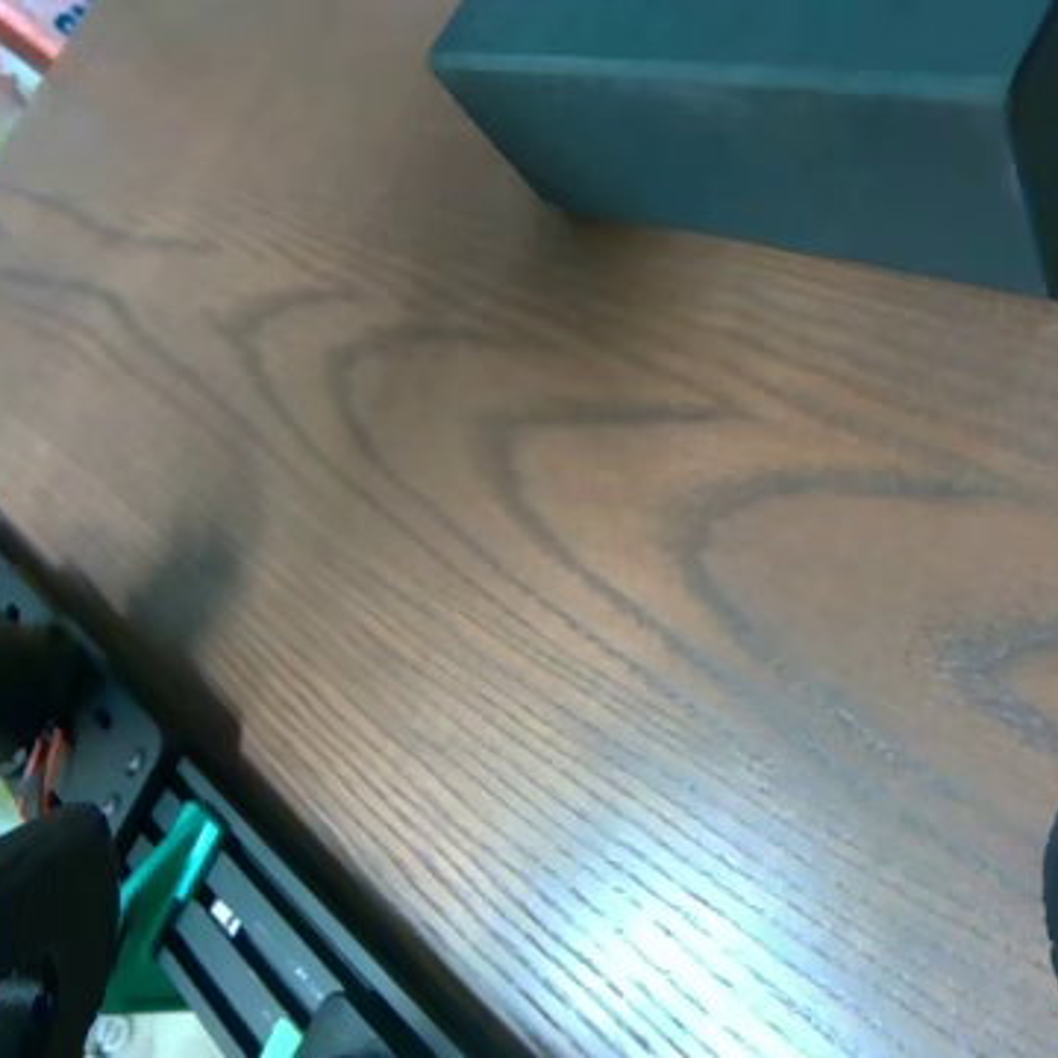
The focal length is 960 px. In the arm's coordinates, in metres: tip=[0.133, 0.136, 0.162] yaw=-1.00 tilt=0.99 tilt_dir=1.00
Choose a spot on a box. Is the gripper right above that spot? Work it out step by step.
Box: at (900, 133)
Where the gripper would land: (952, 928)
Error right in the picture ≈ 0.031 m (measured parallel to the ground, though from here the point appears left of the landing spot)
Error up in the picture ≈ 0.171 m
Picture right, in the arm's axes = (cos(yaw), sin(yaw)) = (cos(-1.00), sin(-1.00)) = (0.540, -0.841)
Picture up, in the arm's axes = (-sin(yaw), cos(yaw)) = (0.841, 0.540)
Move = error right × picture right + error up × picture up = 0.031 × (0.540, -0.841) + 0.171 × (0.841, 0.540) = (0.161, 0.066) m
New position = tip + move = (0.133, 0.136) + (0.161, 0.066) = (0.294, 0.202) m
Distance to move = √(0.161² + 0.066²) = 0.174 m
Lined up (within 0.02 m)? 0.174 ≥ 0.02, so no
